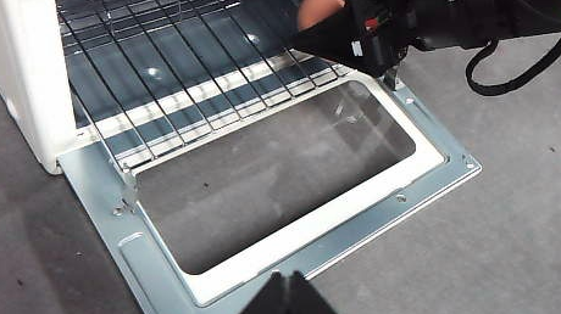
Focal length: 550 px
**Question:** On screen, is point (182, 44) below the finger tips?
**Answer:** No.

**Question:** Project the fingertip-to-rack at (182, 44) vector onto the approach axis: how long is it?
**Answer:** ~38.8 cm.

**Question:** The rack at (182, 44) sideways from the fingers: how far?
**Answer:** Left 9.5 cm.

